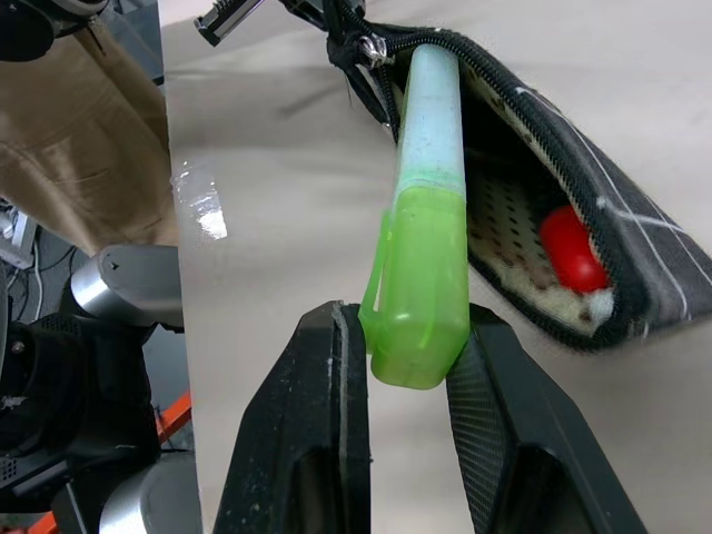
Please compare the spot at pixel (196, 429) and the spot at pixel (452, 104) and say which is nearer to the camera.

the spot at pixel (452, 104)

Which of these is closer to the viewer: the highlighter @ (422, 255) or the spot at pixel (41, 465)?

the highlighter @ (422, 255)

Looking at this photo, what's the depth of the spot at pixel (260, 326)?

22.3 centimetres

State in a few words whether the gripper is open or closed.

Closed around an object

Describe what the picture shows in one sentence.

A black two-fingered gripper holds a green-capped marker at the mouth of an open dark zippered pouch with a red-ended item inside, on a pale surface with robot equipment to the left.

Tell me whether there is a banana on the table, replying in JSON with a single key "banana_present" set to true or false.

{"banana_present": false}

